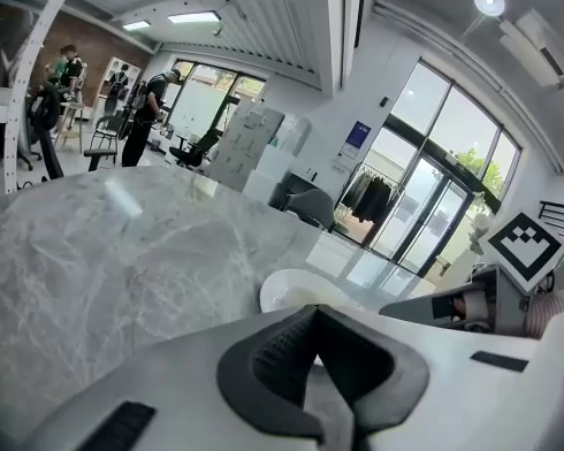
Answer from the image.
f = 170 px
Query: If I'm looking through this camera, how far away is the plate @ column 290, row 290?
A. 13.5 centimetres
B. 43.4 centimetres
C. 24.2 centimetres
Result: C
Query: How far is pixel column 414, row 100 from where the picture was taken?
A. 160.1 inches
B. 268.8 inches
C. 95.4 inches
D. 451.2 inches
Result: C
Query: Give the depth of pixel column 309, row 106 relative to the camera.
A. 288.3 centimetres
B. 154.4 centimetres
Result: A
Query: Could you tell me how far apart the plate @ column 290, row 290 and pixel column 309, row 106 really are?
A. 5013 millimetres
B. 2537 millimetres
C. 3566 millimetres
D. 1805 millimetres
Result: C
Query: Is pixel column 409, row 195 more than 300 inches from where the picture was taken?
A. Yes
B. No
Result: B
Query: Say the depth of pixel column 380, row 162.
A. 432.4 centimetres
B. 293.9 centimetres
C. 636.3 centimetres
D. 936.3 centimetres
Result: B
